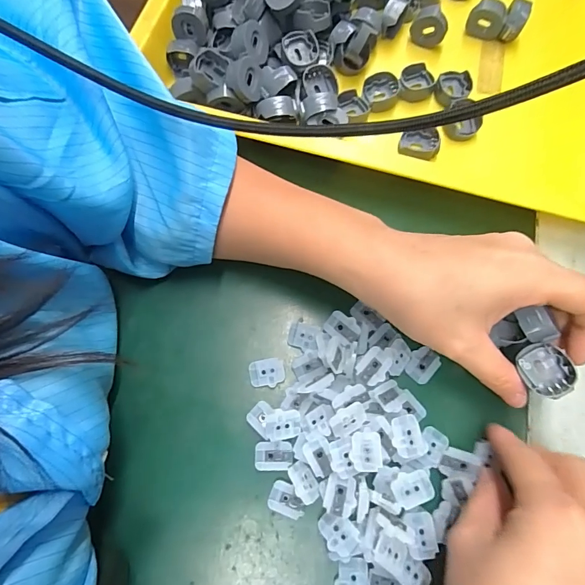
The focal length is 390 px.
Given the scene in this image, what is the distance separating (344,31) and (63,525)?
35.5cm

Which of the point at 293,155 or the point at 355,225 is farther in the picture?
the point at 293,155

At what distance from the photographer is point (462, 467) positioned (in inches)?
8.82

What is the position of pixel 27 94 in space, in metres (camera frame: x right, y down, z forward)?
(-0.126, -0.094, 0.188)

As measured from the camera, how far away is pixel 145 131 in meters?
0.22

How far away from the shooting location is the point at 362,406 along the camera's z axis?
0.22 m

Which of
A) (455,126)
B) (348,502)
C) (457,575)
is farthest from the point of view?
(455,126)

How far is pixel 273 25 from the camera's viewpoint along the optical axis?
30.0cm

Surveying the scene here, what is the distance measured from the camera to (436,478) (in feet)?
0.74

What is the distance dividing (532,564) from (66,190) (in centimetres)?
24.5

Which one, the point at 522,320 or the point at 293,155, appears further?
the point at 293,155

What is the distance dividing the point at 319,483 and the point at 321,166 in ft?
0.72

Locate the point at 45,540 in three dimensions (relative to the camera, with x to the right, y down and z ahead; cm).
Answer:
(-10.5, 10.6, 16.8)

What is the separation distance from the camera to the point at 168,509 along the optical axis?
22.1 centimetres

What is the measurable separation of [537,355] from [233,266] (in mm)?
187

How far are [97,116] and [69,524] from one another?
19.6 centimetres

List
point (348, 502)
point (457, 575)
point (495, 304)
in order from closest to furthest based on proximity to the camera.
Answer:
point (457, 575) < point (495, 304) < point (348, 502)

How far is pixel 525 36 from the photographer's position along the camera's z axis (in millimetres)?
329

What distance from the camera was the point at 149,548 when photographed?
0.693 ft

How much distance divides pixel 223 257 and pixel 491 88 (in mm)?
258

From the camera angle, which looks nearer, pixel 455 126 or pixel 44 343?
pixel 44 343

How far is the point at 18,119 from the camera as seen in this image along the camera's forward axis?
0.18 m

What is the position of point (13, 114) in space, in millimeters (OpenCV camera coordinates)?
(-124, -79, 175)
